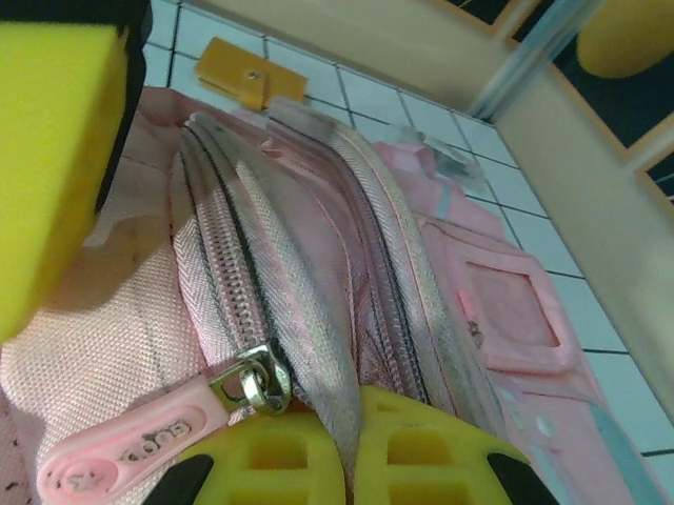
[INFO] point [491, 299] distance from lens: 13 inches
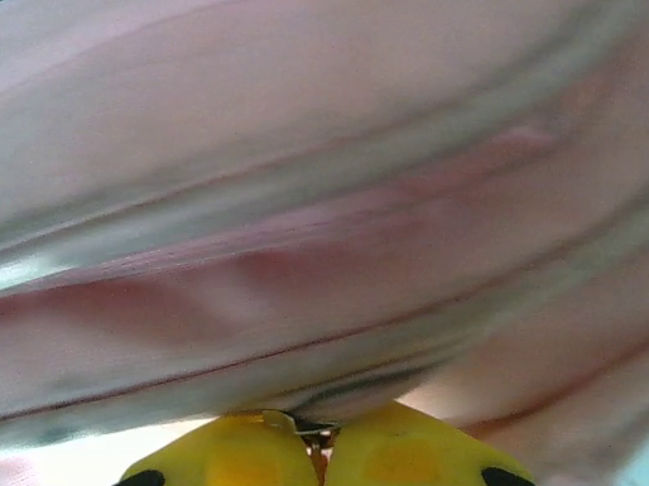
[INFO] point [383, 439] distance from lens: 3 inches
